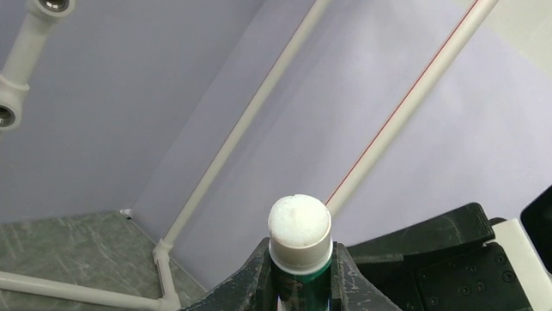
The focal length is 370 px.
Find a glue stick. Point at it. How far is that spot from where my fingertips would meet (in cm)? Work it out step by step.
Where the fingertips would meet: pixel (308, 247), depth ≈ 14.9 cm
Glue stick: pixel (300, 219), depth ≈ 10.1 cm
Forward = object depth − fingertip depth = 10.1 − 14.9 = -4.8 cm
Right of the fingertips ≈ 0.0 cm
Down from the fingertips ≈ -1.3 cm
Total distance = √(forward² + right² + down²) = √((-4.8)² + 0.0² + (-1.3)²) = 5.0 cm
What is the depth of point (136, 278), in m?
0.791
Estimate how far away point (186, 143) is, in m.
0.945
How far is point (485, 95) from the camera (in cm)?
81.6
